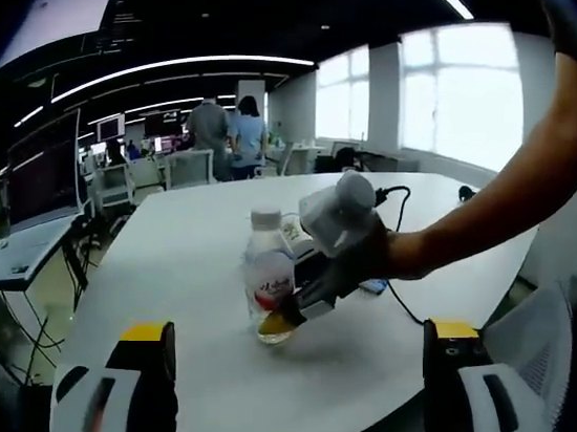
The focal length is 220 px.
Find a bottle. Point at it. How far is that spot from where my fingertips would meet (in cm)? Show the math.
Where the fingertips would meet: pixel (287, 316), depth ≈ 12.4 cm
Bottle: pixel (269, 260), depth ≈ 22.7 cm
Forward = object depth - fingertip depth = 22.7 - 12.4 = 10.3 cm
Right of the fingertips ≈ -2.1 cm
Down from the fingertips ≈ -2.0 cm
Distance = sqrt(forward^2 + right^2 + down^2) = sqrt(10.3^2 + (-2.1)^2 + (-2.0)^2) = 10.7 cm
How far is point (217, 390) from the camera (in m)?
0.199
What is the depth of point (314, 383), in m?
0.216
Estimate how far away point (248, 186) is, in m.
1.058
